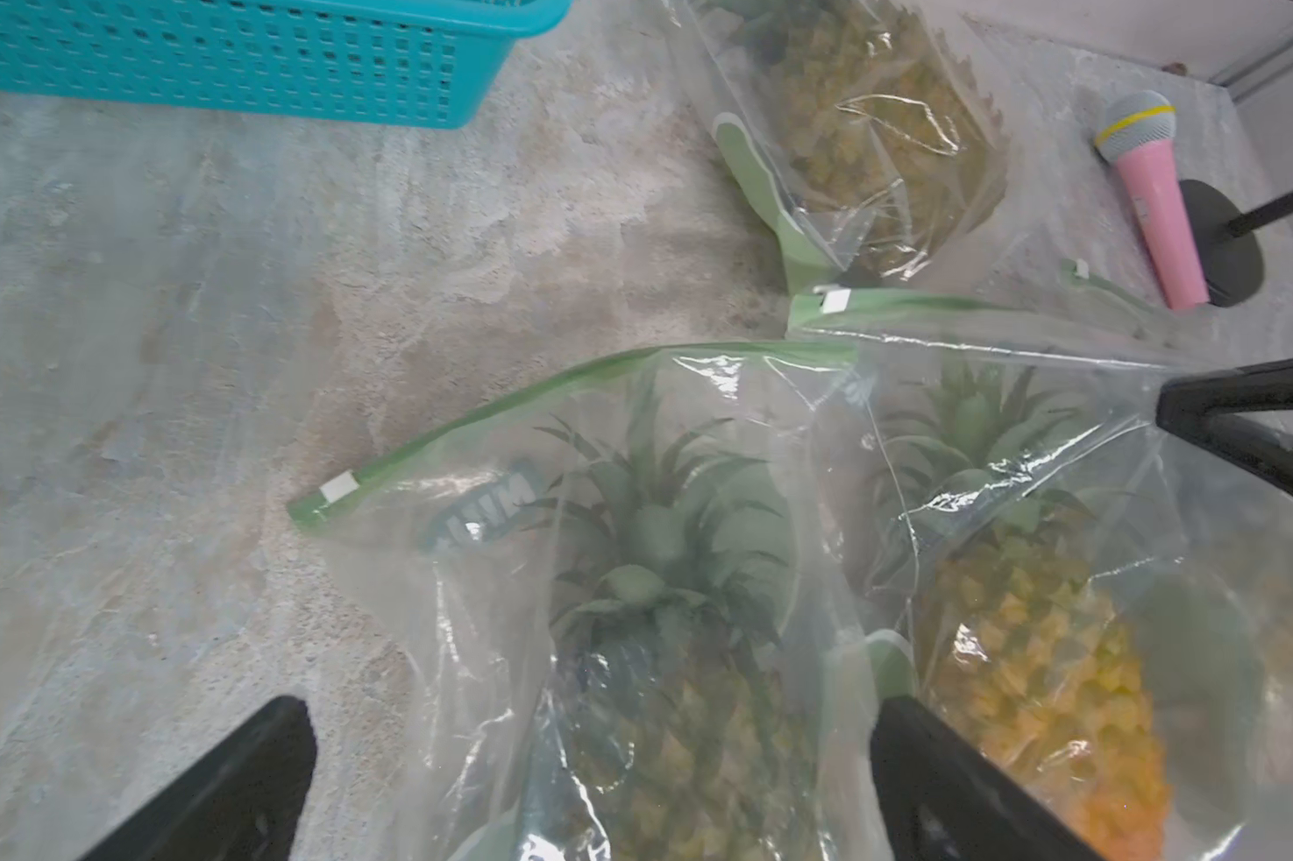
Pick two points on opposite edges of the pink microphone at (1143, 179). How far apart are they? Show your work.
Real size ~ 16.6 cm
Endpoints: (1128, 95), (1166, 303)
Apparent size = sqrt((1166 - 1128)**2 + (303 - 95)**2) = 211 px
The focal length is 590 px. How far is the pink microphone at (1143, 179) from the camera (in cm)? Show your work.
Depth = focal length * real size / apparent size = 590 * 16.6 / 211 = 46.4 cm
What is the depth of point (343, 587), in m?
0.253
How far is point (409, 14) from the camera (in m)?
0.236
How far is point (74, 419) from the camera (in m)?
0.244
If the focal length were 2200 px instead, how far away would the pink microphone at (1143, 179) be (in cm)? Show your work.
Depth = focal length * real size / apparent size = 2200 * 16.6 / 211 = 173.1 cm
